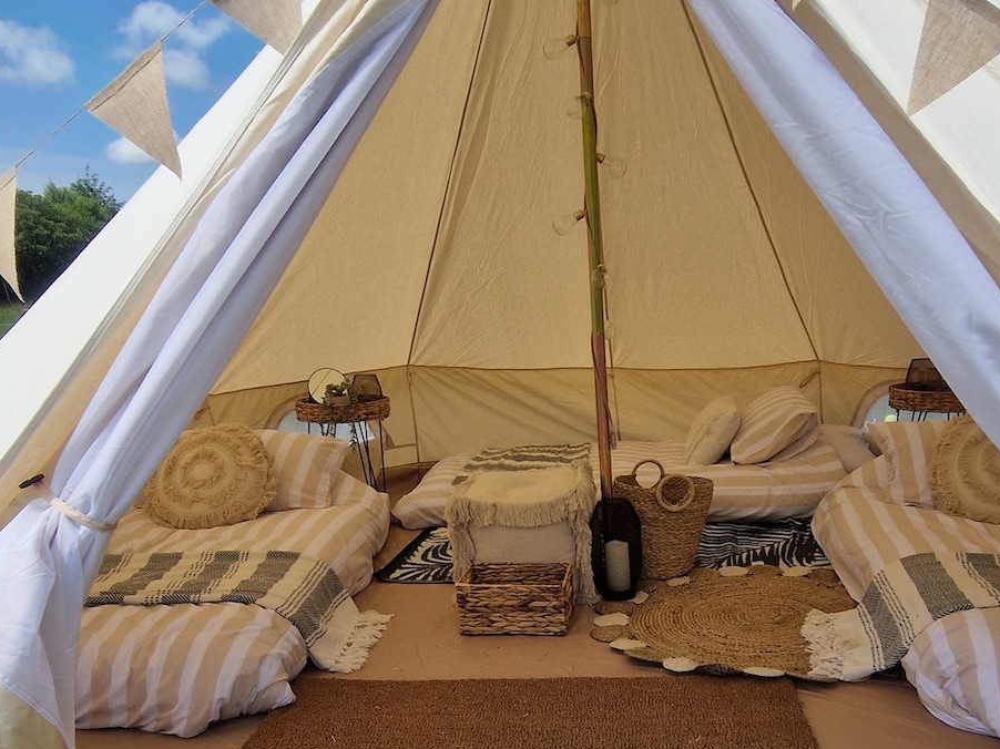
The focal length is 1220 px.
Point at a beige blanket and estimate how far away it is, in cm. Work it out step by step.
Position in the image: (248, 585)
Opposite edges: (102, 562), (385, 624)
Apparent size = √((385 - 102)² + (624 - 562)²) = 290 px
Physical size ≈ 87.9 cm
Distance from the camera = focal length · physical size / apparent size = 1220 · 87.9 / 290 = 369.8 cm
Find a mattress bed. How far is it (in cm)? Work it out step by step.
Position in the image: (723, 476)
Opposite edges: (397, 505), (865, 453)
Apparent size = √((865 - 397)² + (505 - 453)²) = 471 px
Physical size ≈ 177.9 cm
Distance from the camera = focal length · physical size / apparent size = 1220 · 177.9 / 471 = 460.8 cm
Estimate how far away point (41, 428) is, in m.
2.421
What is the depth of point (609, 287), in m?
5.419
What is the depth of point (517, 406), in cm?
580.8
